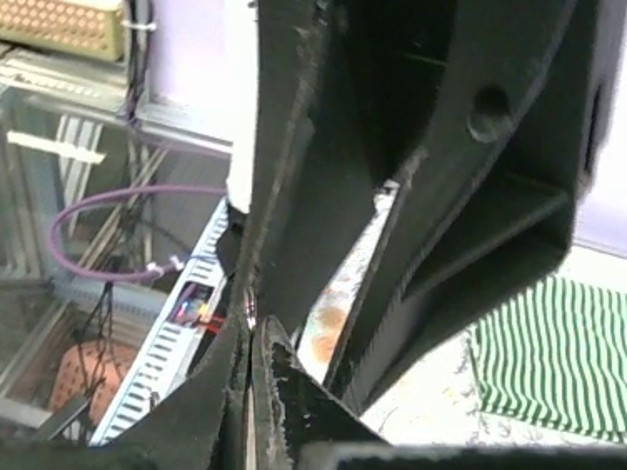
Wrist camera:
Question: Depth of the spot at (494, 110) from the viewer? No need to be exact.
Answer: 13 cm

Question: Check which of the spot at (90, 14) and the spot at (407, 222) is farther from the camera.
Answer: the spot at (90, 14)

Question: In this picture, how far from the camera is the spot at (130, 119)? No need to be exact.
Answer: 83 cm

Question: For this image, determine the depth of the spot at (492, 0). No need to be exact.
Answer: 12 cm

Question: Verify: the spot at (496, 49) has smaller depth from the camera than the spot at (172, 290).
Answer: yes

